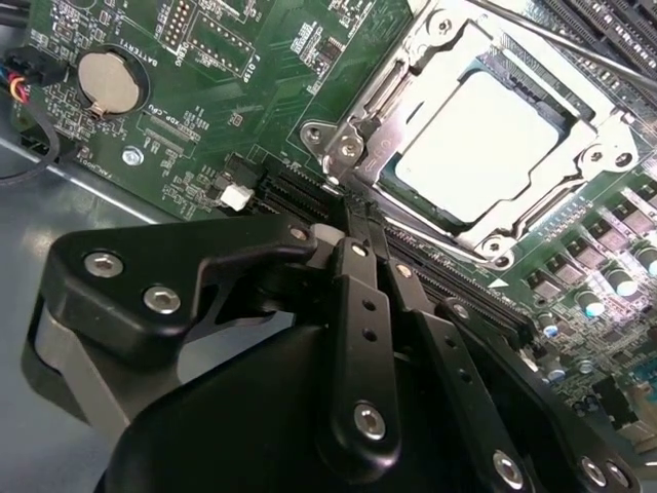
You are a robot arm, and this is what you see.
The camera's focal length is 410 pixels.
From the lens, the spot at x=331, y=102 is about 5.4 inches away.
The depth of the spot at x=541, y=105 is 5.1 inches.
Going straight from the spot at x=610, y=250 to the spot at x=331, y=102 covers 4.7 inches.
Looking at the spot at x=582, y=379 and the spot at x=438, y=241, the camera sits closer to the spot at x=438, y=241.
The range from the camera to the spot at x=610, y=250 is 6.1 inches.
Straight-line distance, the spot at x=565, y=149 to the spot at x=438, y=241: 2.1 inches.
From the viewpoint of this photo, the spot at x=201, y=138 is 5.8 inches away.
Taking depth into account, the spot at x=582, y=379 and the spot at x=541, y=105 are 6.0 inches apart.
